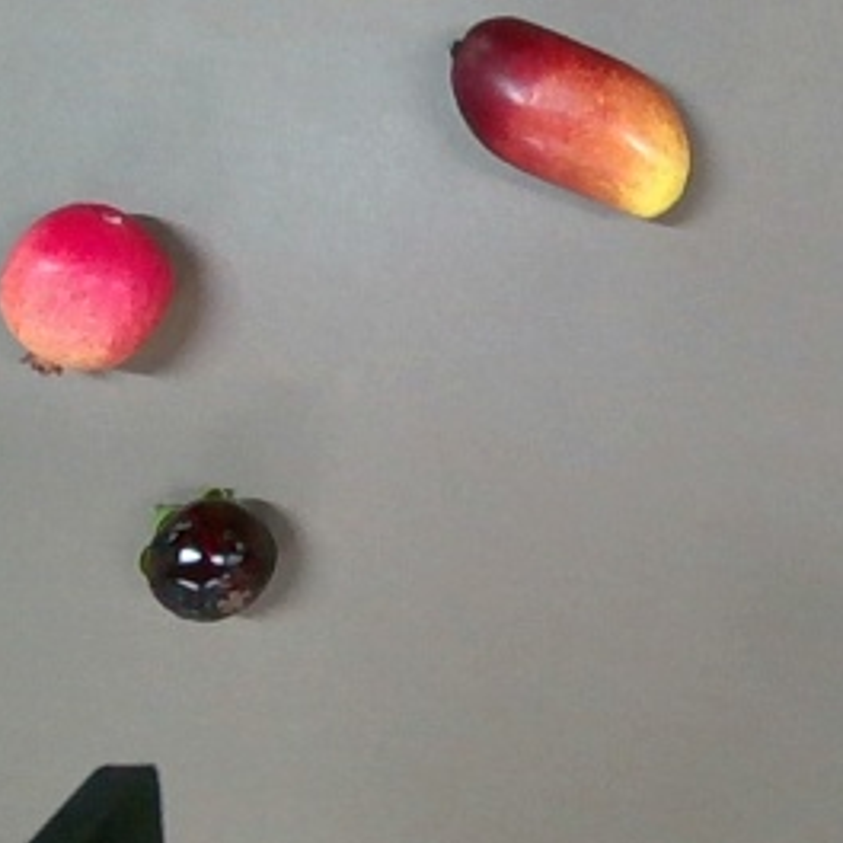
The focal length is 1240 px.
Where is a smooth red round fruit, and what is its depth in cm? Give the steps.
Location: (87, 282)
Edge pixels: (12, 327), (161, 247)
Apparent size = √((161 − 12)² + (327 − 247)²) = 169 px
Real size ≈ 7.6 cm
Depth = focal length × real size / apparent size = 1240 × 7.6 / 169 = 55.8 cm
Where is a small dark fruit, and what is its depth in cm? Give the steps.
Location: (205, 563)
Edge pixels: (166, 607), (250, 511)
Apparent size = √((250 − 166)² + (607 − 511)²) = 128 px
Real size ≈ 5.9 cm
Depth = focal length × real size / apparent size = 1240 × 5.9 / 128 = 57.2 cm
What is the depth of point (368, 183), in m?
0.616
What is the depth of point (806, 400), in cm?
60.1
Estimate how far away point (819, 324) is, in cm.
59.8
